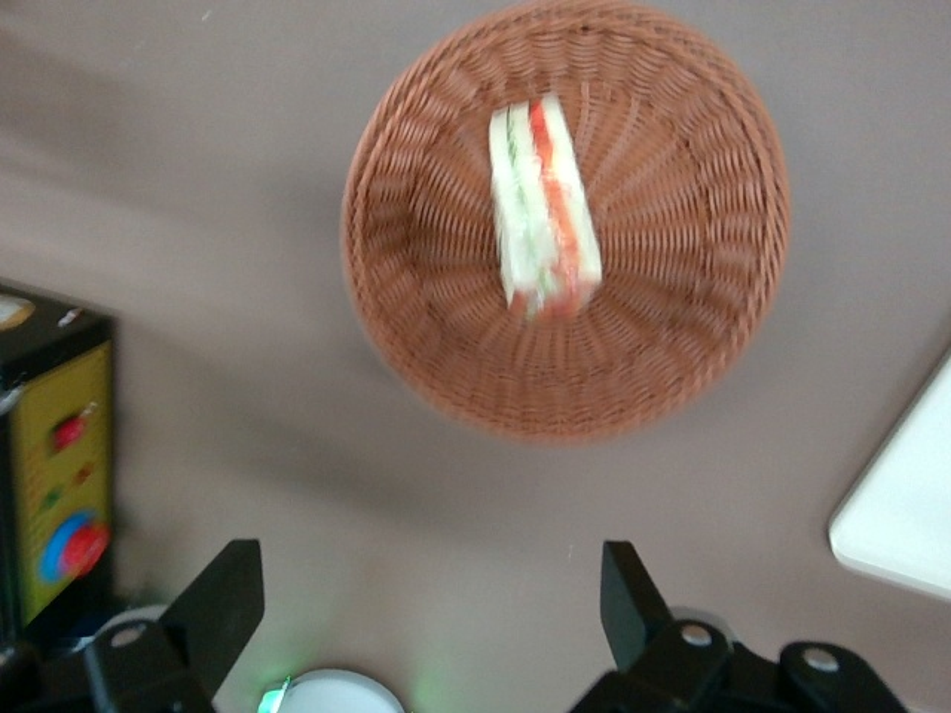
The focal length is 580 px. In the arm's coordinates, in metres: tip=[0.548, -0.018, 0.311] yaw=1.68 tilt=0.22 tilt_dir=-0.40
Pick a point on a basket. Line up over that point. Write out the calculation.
Basket: pixel (678, 152)
Spot straight below the gripper: (503, 297)
Error right in the picture ≈ 0.119 m
Error up in the picture ≈ 0.103 m
Picture right, in the arm's axes = (cos(yaw), sin(yaw)) = (cos(1.68), sin(1.68)) = (-0.109, 0.994)
Picture up, in the arm's axes = (-sin(yaw), cos(yaw)) = (-0.994, -0.109)
Move = error right × picture right + error up × picture up = 0.119 × (-0.109, 0.994) + 0.103 × (-0.994, -0.109) = (-0.115, 0.107) m
Target = tip + move = (0.548, -0.018) + (-0.115, 0.107) = (0.433, 0.089) m
Distance to move = √((-0.115)² + 0.107²) = 0.157 m
Lined up before the move (within 0.02 m)? 0.157 ≥ 0.02, so no
